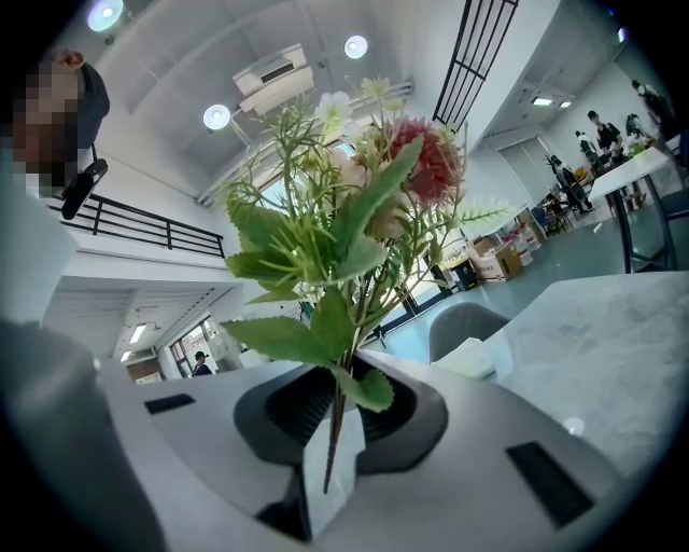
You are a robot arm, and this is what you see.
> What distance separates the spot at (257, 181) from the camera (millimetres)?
Its depth is about 3473 mm.
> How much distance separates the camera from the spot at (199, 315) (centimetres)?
Close to 336.4 cm.
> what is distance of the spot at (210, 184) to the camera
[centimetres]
Depth: 344.8 cm.
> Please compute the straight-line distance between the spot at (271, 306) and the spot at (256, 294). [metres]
About 0.438 m.
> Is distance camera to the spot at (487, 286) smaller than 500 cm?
Yes
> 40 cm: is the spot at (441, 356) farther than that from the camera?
Yes
